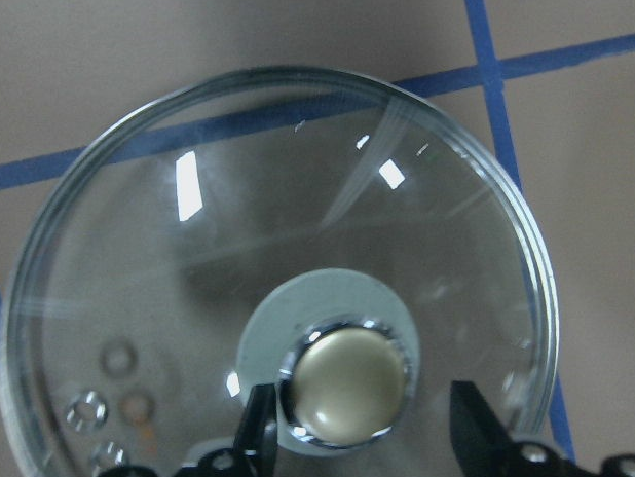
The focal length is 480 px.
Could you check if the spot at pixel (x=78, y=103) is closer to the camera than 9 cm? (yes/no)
No.
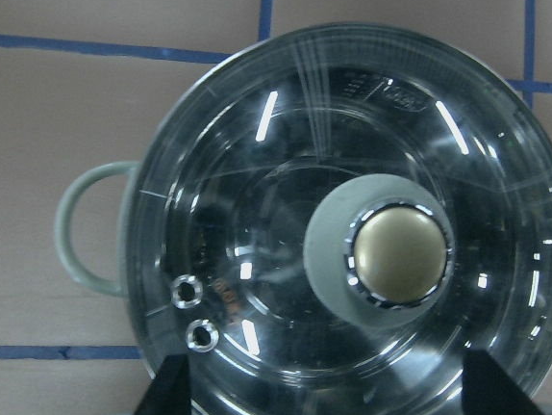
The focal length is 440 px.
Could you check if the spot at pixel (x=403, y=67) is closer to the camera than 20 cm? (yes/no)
No.
